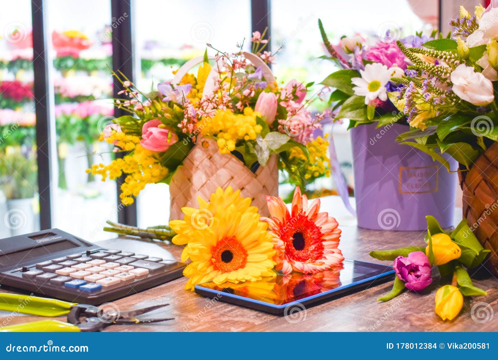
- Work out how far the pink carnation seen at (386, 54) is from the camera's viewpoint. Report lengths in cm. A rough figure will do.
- 101 cm
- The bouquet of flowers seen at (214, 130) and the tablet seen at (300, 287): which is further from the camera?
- the bouquet of flowers
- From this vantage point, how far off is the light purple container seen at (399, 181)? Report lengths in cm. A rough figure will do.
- 106 cm
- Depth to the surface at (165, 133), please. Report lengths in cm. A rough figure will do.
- 100 cm
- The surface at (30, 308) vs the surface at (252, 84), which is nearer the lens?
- the surface at (30, 308)
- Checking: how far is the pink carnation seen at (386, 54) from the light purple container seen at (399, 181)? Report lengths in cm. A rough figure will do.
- 17 cm
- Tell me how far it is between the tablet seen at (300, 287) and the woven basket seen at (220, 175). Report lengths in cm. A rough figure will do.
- 25 cm
